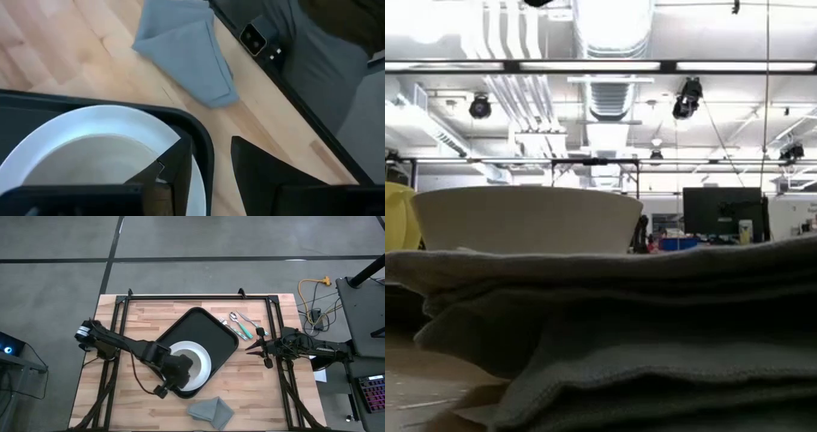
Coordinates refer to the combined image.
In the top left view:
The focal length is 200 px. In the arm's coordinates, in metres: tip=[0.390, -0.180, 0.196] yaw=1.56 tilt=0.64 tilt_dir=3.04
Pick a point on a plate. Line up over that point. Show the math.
Plate: at (120, 117)
Spot straight below the gripper: (193, 159)
Error right in the image ≈ -0.110 m
Error up in the image ≈ 0.061 m
Image right, in the arm's axes = (cos(yaw), sin(yaw)) = (cos(1.56), sin(1.56)) = (0.011, 1.000)
Image up, in the arm's axes = (-sin(yaw), cos(yaw)) = (-1.000, 0.011)
Move = error right * image right + error up * image up = -0.110 * (0.011, 1.000) + 0.061 * (-1.000, 0.011) = (-0.062, -0.109) m
Goal = tip + move = (0.390, -0.180) + (-0.062, -0.109) = (0.328, -0.289) m
Distance to move = sqrt((-0.062)^2 + (-0.109)^2) = 0.125 m
Lined up already (within 0.02 m)? 0.125 >= 0.02, so no
